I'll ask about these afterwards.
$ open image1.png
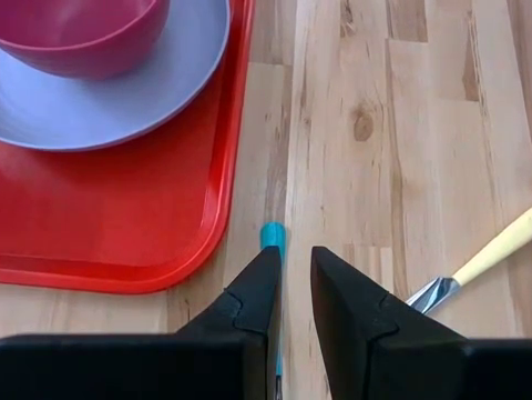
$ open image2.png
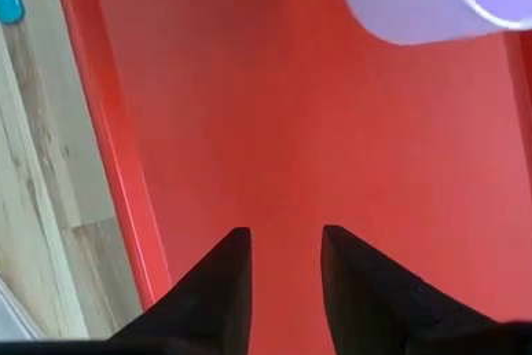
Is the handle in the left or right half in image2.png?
left
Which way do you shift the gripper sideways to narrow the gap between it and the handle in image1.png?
right
